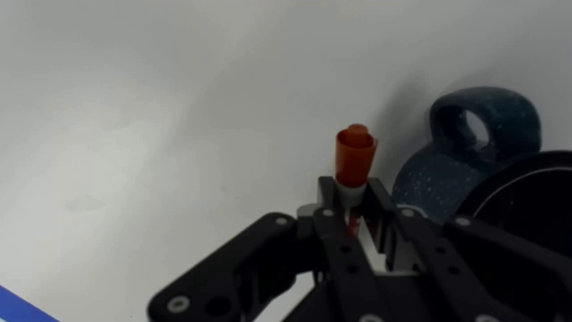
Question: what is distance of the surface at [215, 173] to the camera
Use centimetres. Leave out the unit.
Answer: 24.0

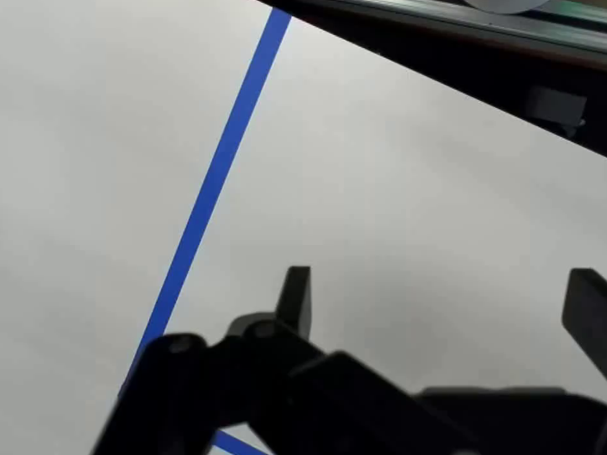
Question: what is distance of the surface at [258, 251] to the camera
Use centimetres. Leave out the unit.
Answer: 57.7

